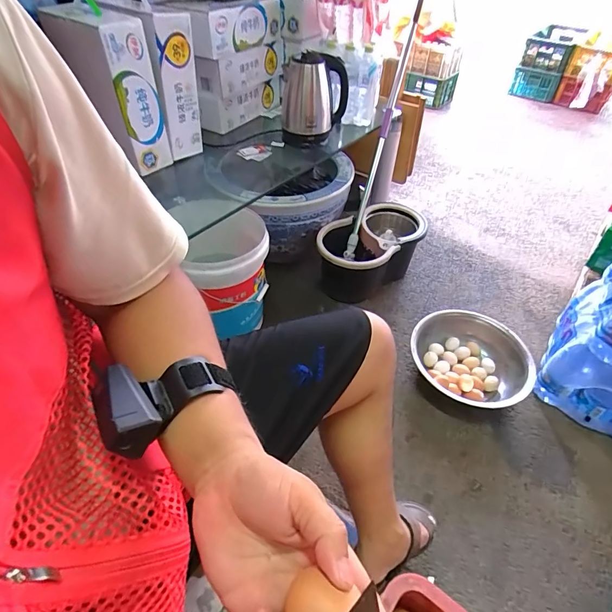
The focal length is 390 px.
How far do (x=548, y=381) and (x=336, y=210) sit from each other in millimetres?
791

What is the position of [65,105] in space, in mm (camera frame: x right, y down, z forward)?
(-141, -117, 230)

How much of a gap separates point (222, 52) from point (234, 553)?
1.19 m

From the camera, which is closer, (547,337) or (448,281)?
(547,337)

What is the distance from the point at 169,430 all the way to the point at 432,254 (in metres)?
1.42

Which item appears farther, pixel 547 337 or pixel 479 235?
pixel 479 235

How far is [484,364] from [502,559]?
19.30 inches

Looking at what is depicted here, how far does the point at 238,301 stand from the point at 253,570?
85.4 centimetres

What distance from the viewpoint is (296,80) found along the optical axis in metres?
1.06

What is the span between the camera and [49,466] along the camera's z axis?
0.24 metres

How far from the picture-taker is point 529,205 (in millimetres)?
1692

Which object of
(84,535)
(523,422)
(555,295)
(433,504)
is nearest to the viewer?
(84,535)

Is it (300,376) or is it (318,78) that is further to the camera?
(318,78)

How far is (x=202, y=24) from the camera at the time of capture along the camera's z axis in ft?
3.31

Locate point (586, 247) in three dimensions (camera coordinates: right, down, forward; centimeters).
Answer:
(107.5, -22.4, 151.0)

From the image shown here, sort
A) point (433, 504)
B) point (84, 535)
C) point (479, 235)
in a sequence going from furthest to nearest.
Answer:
point (479, 235) > point (433, 504) > point (84, 535)

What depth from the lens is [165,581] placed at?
0.27 metres

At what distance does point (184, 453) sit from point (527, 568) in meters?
0.88

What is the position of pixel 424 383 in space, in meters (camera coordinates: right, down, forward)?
(0.335, 0.220, 1.111)

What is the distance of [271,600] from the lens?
0.21m

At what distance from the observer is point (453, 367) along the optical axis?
1.11 m

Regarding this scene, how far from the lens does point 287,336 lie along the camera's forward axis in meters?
0.51

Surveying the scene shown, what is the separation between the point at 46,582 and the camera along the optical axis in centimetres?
20.4
